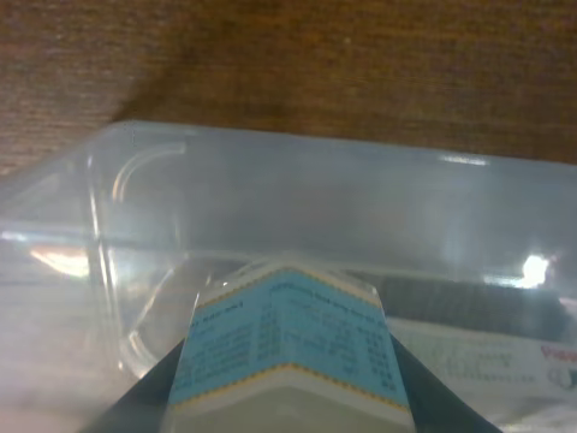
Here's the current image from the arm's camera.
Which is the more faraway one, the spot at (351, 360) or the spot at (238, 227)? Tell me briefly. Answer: Farther: the spot at (238, 227)
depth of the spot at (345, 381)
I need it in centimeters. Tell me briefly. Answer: Approximately 6.4 centimeters.
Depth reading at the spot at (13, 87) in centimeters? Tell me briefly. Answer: Somewhere near 12.0 centimeters.
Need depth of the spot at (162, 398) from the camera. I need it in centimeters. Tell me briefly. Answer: About 6.6 centimeters.
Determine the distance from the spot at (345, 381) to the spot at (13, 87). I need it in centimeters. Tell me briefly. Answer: Roughly 12.8 centimeters in a straight line.
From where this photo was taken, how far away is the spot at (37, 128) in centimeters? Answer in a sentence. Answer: I'd estimate 12.4 centimeters.
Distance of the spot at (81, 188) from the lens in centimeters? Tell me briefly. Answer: Maybe 13.0 centimeters.
